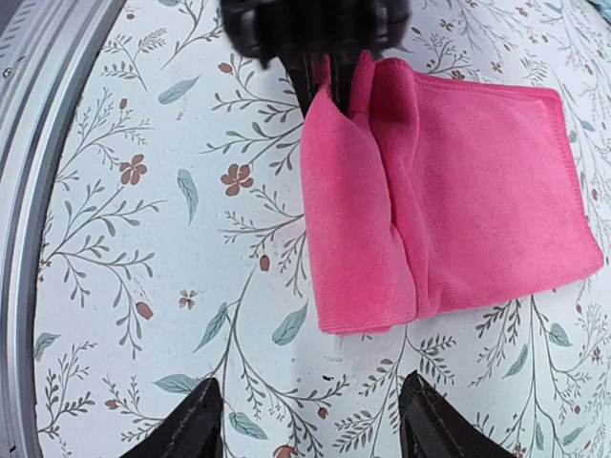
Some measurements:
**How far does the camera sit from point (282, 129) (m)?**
Roughly 0.183 m from the viewpoint.

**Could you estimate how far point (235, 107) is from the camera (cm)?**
Close to 18.3 cm.

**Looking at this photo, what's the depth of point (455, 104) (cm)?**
The camera is 18.9 cm from point (455, 104).

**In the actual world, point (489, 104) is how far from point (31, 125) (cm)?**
roughly 32.4 cm

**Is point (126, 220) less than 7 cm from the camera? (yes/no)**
No.

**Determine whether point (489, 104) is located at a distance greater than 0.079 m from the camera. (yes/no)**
Yes.

